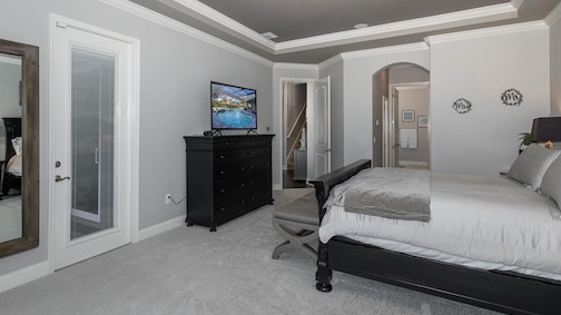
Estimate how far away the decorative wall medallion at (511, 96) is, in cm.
419.9
